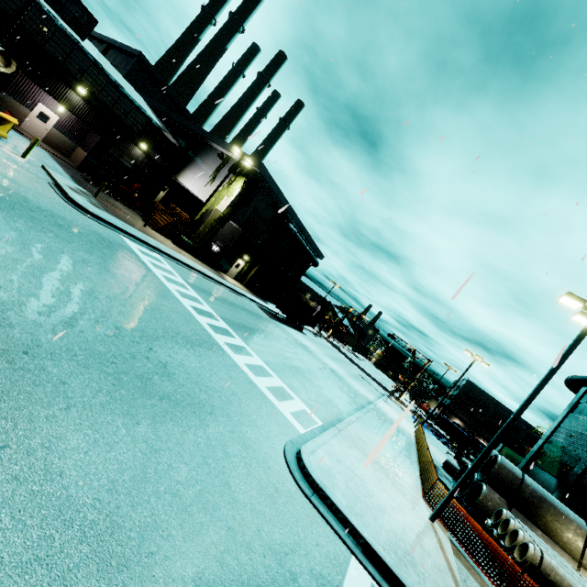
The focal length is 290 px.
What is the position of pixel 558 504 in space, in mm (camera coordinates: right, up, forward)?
(13812, -11035, 15320)

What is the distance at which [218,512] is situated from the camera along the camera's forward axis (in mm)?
4918

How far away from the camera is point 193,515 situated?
454cm

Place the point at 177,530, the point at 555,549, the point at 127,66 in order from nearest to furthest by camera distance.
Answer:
the point at 177,530 < the point at 555,549 < the point at 127,66

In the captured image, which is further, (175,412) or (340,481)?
(340,481)

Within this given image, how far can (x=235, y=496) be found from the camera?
5484mm

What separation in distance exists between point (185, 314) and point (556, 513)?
68.9 ft

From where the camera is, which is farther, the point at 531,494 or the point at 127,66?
the point at 127,66

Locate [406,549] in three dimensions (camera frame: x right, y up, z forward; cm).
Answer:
(297, -671, 769)

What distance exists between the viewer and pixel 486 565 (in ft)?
33.4

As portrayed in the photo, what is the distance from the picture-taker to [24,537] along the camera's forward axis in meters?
2.99

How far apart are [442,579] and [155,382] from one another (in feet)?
29.4

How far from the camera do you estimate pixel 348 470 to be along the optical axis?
9516 millimetres

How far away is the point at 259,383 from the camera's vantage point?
11500 millimetres

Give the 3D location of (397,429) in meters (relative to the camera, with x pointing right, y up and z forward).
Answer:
(8.39, -10.97, 23.64)

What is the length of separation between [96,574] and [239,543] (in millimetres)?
2223

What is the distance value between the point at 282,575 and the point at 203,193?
1178 inches

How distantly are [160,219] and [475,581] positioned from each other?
94.6ft

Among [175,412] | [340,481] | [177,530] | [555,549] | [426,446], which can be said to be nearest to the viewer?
[177,530]

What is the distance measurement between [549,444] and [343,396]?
72.8 feet

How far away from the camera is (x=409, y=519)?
31.3ft

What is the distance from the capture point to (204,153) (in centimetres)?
3091
